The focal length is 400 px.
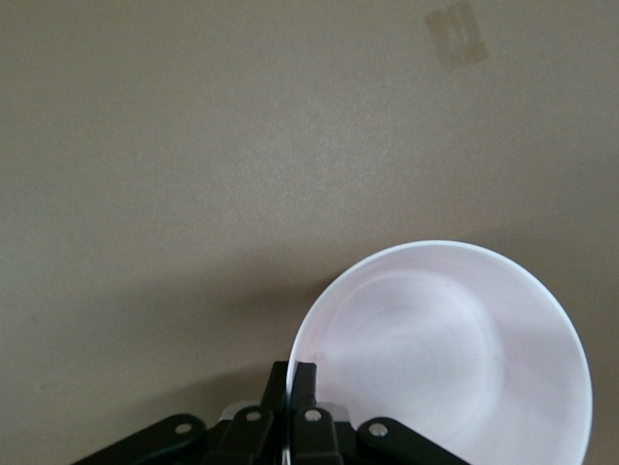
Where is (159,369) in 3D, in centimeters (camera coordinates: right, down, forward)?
(-6.9, 6.3, 18.1)

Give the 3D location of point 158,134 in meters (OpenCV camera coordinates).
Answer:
(-0.068, -0.044, 0.180)

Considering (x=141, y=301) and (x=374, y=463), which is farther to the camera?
(x=141, y=301)

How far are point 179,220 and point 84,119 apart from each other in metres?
0.06

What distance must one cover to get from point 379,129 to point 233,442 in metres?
0.14

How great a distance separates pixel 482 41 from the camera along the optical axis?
0.593ft

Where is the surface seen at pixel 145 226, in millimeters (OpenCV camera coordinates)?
(-74, -3, 180)

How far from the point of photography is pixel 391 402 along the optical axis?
7.55 inches

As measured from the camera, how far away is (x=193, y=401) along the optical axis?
18.2 centimetres

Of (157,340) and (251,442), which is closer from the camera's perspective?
(251,442)

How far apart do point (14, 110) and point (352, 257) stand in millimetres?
165

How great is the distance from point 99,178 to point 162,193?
2.9 cm

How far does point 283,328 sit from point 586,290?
144mm

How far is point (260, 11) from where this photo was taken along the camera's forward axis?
179 mm

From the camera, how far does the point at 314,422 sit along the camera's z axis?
0.11m

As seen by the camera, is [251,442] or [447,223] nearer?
[251,442]

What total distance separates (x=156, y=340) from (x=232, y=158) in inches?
3.53

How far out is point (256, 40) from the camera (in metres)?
0.18

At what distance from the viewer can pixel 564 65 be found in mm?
181

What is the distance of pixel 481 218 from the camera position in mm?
182

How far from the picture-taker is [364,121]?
180 millimetres
